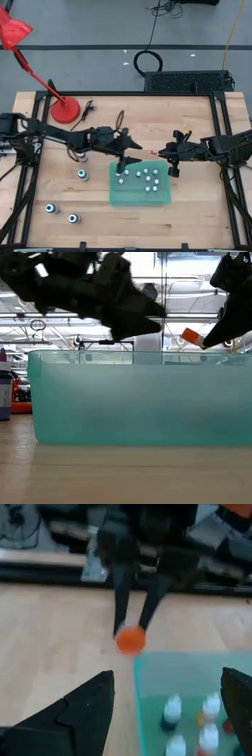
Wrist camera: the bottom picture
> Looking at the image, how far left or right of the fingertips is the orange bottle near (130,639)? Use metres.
Left: 0.020m.
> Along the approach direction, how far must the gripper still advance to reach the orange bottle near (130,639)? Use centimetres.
5.1cm.
